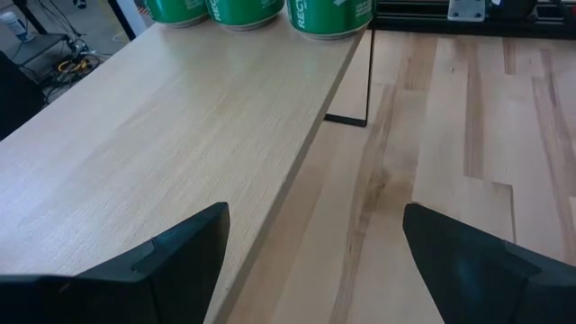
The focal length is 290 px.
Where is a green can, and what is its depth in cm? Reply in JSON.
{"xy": [178, 13], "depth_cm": 24.2}
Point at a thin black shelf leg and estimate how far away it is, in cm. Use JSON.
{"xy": [355, 121], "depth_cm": 36.1}
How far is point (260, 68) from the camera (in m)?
0.20
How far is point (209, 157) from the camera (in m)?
0.16
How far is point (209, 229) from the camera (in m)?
0.09
